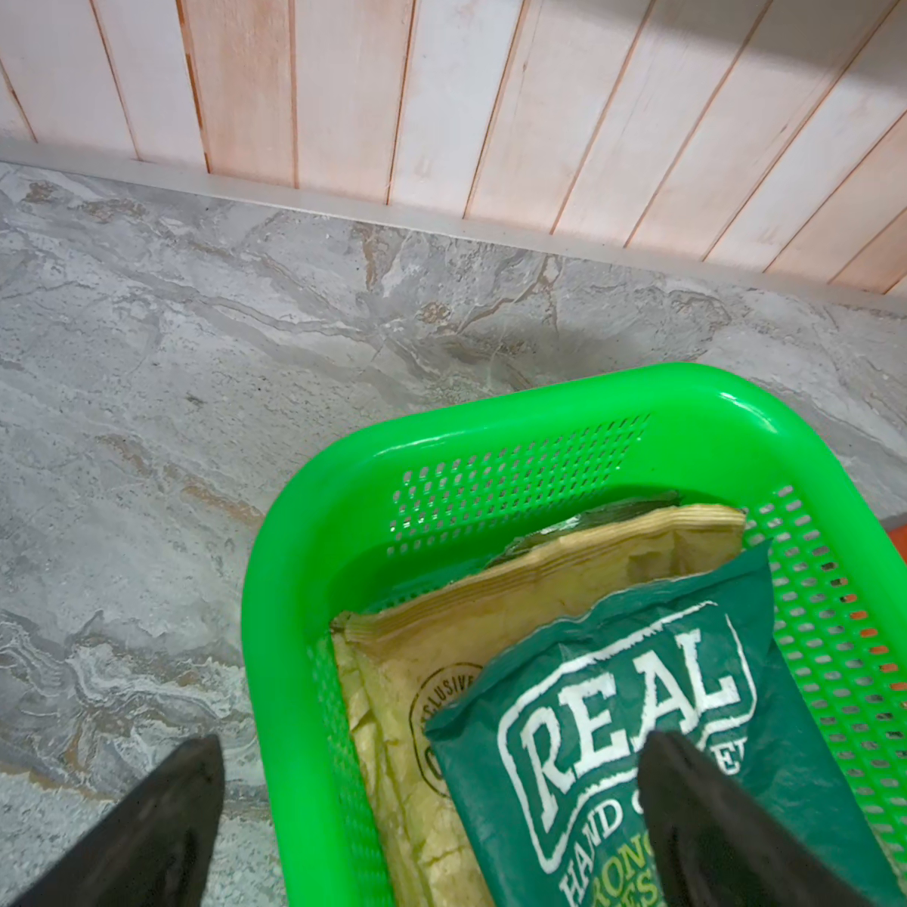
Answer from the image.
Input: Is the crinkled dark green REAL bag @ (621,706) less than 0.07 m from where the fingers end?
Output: no
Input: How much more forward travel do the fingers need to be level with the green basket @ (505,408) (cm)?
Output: 13.2 cm
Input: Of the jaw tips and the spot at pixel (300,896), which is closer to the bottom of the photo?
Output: the spot at pixel (300,896)
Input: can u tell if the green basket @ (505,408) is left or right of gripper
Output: right
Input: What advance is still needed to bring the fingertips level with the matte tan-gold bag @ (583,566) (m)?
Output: 0.130 m
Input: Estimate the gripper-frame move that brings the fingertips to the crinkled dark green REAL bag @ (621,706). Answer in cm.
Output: right by 7.5 cm; down by 8.3 cm; forward by 7.7 cm
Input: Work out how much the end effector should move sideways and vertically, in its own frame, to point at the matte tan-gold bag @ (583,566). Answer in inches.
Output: right by 2.8 in; down by 2.4 in
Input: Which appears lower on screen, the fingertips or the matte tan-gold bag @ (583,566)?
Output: the fingertips
